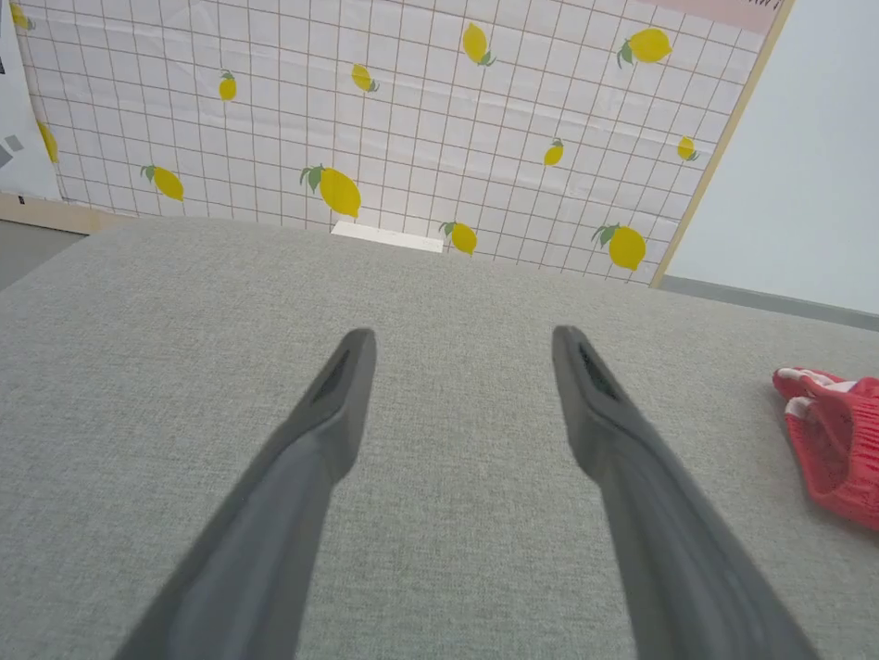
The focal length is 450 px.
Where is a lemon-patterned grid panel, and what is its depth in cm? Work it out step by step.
Pixel: (372, 114)
Edges: (56, 138), (728, 138)
Size in the image = 728 − 56 = 672 px
Actual size ≈ 125.4 cm
Distance = focal length × actual size ÷ size in the image = 450 × 125.4 ÷ 672 = 84.0 cm
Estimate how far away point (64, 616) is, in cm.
14.4
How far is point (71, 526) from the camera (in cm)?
16.9
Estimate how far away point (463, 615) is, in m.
0.17
